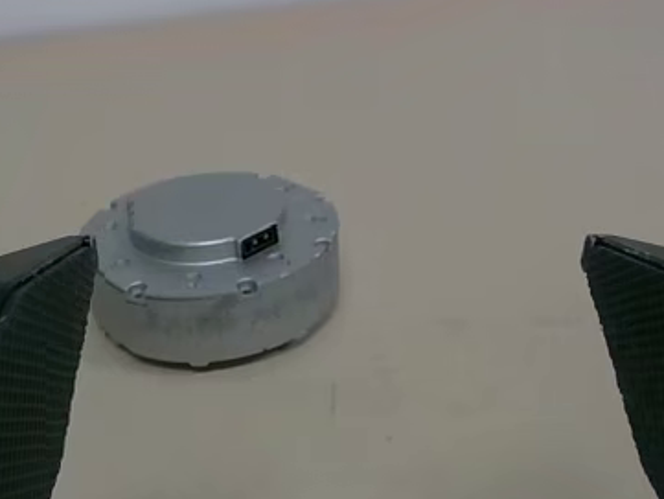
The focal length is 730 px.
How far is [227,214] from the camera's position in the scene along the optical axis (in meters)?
0.239

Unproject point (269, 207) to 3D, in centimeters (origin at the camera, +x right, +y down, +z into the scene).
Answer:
(-2.1, -1.4, 24.2)

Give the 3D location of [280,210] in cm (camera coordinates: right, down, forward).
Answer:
(-1.7, -1.3, 24.1)

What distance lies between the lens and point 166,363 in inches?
9.17

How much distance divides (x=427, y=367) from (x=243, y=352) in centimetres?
5.7

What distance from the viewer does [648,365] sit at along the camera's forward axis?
0.090 metres

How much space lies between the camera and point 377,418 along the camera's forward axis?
8.13 inches

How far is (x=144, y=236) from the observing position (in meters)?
0.229

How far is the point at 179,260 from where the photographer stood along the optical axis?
22.6cm

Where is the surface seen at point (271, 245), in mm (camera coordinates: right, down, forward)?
(-20, -1, 234)

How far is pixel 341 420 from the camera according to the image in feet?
0.681

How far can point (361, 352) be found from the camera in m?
0.234

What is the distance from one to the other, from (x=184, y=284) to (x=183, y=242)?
14 millimetres

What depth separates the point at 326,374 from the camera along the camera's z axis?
0.225 metres
